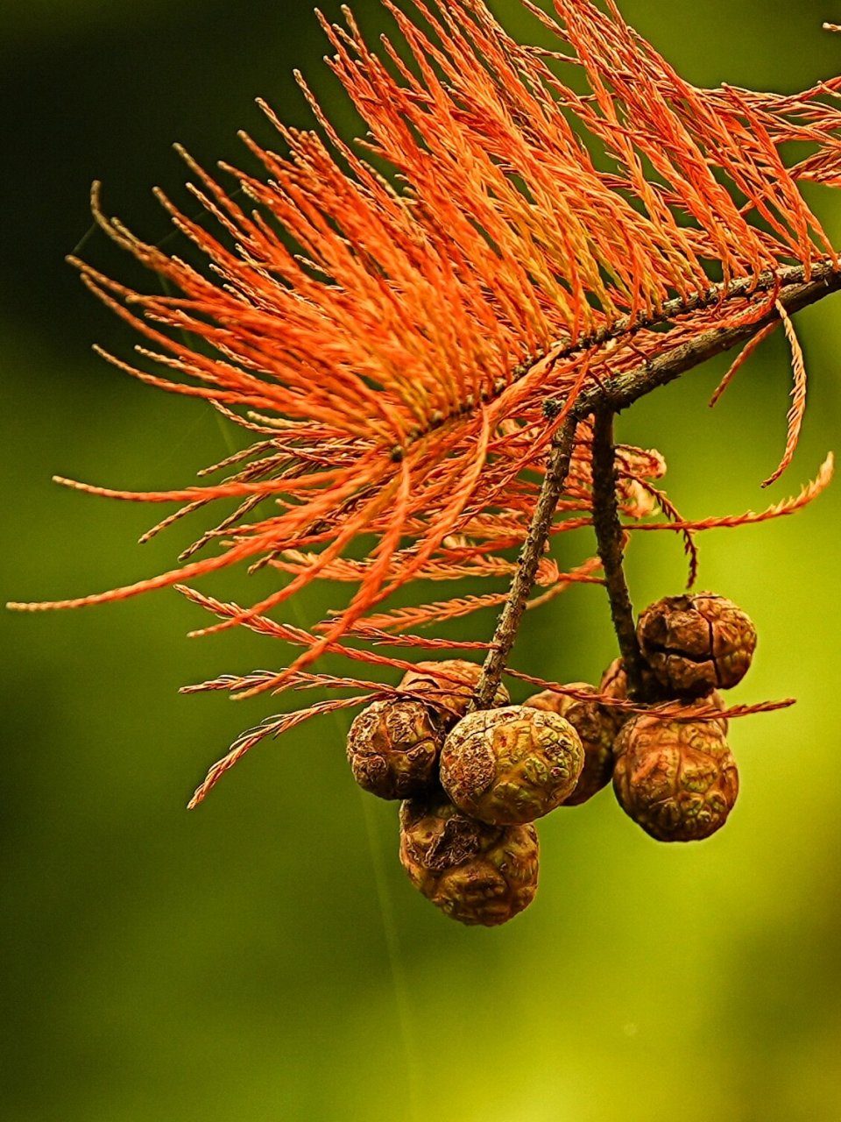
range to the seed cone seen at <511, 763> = 30.2 centimeters
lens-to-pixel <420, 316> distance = 28.3 centimeters
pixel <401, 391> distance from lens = 27.8 centimeters
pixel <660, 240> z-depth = 30.8 centimeters
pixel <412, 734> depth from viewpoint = 32.3 centimeters
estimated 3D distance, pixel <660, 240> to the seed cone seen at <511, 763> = 9.1 centimeters
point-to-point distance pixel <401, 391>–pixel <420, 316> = 1.4 centimeters
